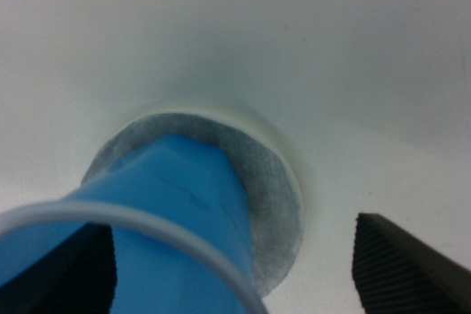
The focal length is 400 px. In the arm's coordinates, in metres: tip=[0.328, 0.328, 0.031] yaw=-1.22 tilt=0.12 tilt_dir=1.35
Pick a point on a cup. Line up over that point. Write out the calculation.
Cup: pixel (179, 193)
Where the gripper would land: (243, 221)
Error right in the picture ≈ -0.022 m
Error up in the picture ≈ 0.012 m
Picture right, in the arm's axes = (cos(yaw), sin(yaw)) = (cos(-1.22), sin(-1.22)) = (0.344, -0.939)
Picture up, in the arm's axes = (-sin(yaw), cos(yaw)) = (0.939, 0.344)
Move = error right × picture right + error up × picture up = -0.022 × (0.344, -0.939) + 0.012 × (0.939, 0.344) = (0.004, 0.025) m
Target = tip + move = (0.328, 0.328) + (0.004, 0.025) = (0.332, 0.353) m
Distance to move = √(0.004² + 0.025²) = 0.025 m
Lined up to begin with (within 0.02 m)? 0.025 ≥ 0.02, so no
